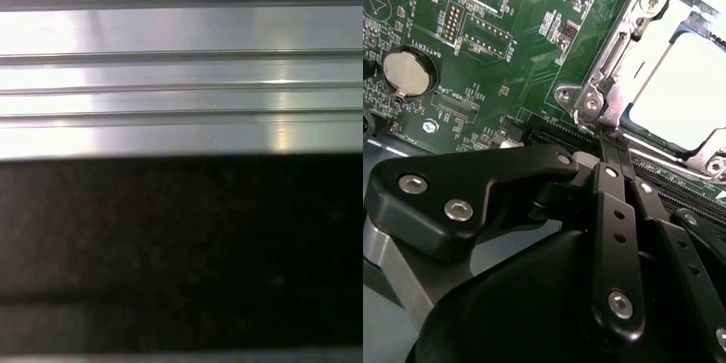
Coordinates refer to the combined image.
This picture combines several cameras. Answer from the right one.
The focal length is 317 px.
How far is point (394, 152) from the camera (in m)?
0.16
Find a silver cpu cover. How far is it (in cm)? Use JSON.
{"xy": [644, 39], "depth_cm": 12.5}
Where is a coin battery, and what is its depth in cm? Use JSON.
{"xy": [407, 71], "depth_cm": 13.7}
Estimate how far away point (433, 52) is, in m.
0.14
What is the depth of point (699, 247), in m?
0.11
